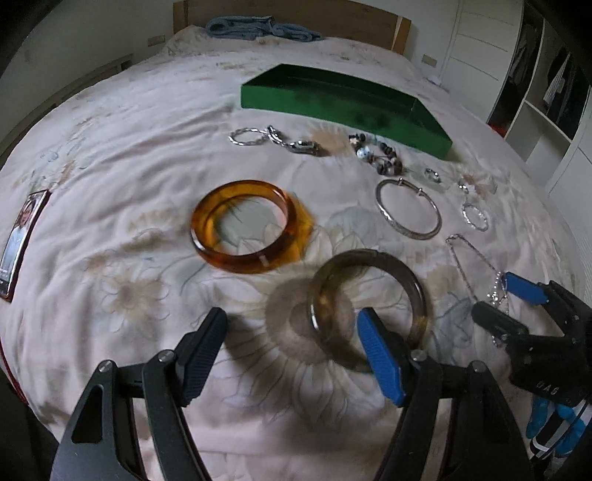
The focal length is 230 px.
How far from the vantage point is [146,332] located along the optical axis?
0.360 feet

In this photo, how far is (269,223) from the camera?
0.16 meters

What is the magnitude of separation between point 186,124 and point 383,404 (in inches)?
12.98

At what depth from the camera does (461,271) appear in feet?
0.48

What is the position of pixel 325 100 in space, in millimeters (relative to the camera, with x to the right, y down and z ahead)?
(40, -186, 240)

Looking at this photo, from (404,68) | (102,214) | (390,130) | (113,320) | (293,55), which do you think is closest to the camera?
(113,320)

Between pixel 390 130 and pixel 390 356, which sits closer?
pixel 390 356

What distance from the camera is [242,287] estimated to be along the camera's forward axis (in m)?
0.13

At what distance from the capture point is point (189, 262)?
0.447ft

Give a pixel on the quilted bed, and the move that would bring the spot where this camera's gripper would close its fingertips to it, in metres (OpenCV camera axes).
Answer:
(130, 155), offset (-0.181, -0.138, 0.059)

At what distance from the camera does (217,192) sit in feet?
0.54

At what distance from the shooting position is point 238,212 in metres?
0.16

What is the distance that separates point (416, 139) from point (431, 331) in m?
0.25

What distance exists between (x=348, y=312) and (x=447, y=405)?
102 mm

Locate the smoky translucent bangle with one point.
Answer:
(419,300)

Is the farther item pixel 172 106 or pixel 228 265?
pixel 172 106

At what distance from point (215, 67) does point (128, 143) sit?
0.45 m

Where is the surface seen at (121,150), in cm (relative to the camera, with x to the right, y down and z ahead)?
(-20.7, -11.9, 19.6)

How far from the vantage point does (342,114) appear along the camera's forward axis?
0.823 ft
